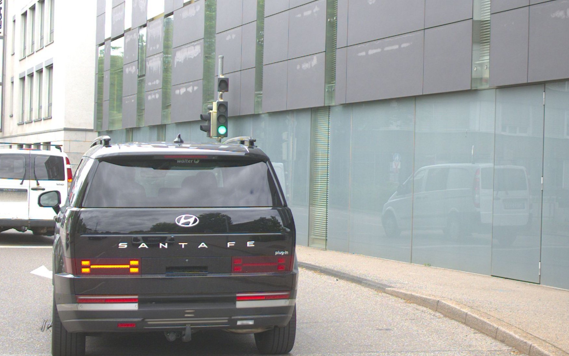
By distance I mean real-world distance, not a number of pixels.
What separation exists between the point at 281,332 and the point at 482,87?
9928mm

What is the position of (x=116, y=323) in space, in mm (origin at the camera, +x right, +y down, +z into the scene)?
(-1132, 974, 7531)

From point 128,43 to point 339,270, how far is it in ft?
79.5

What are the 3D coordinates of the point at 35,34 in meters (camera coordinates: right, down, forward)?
(-13.42, -7.69, 60.22)

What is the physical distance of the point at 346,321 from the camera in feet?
37.4

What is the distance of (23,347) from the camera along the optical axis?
9.51 meters

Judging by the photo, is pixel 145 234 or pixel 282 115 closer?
pixel 145 234

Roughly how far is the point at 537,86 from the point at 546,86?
0.24 meters

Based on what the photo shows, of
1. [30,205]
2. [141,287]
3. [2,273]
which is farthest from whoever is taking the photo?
[30,205]

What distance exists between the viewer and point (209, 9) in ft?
97.9

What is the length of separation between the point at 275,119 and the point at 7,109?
42974mm

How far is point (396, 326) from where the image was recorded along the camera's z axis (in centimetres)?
1100

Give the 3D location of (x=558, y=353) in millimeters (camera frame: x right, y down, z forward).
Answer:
(2111, 1342, 8630)

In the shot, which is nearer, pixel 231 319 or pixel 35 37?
pixel 231 319

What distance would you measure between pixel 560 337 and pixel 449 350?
38.4 inches

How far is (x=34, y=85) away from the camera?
60.2 m

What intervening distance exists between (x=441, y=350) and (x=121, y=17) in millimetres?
31610

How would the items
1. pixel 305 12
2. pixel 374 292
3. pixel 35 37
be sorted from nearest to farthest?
pixel 374 292, pixel 305 12, pixel 35 37

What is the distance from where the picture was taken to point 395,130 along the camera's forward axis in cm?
1991

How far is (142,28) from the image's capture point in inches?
1441

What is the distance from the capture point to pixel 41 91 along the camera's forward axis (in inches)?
2275

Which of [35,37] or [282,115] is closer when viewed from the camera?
[282,115]

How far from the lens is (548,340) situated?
9.39 meters
